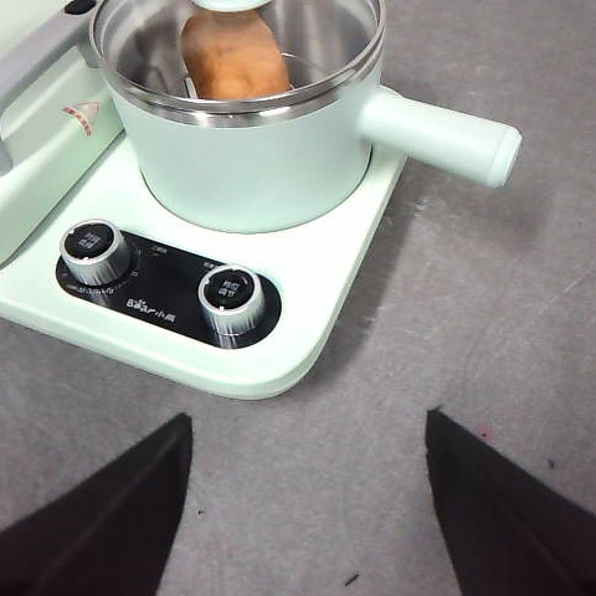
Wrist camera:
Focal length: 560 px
Question: Find the gripper-frame vertical offset from the pointing axis to the potato. In inches, please. Answer in JSON. Use signs: + is up.
Answer: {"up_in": 3.3}

Question: Is the gripper to the left of the potato in the image? Answer in JSON.
Answer: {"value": false}

Question: what's the forward distance to the potato from the fingertips along the gripper's axis
In inches, please. Answer in JSON.
Answer: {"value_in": 8.7}

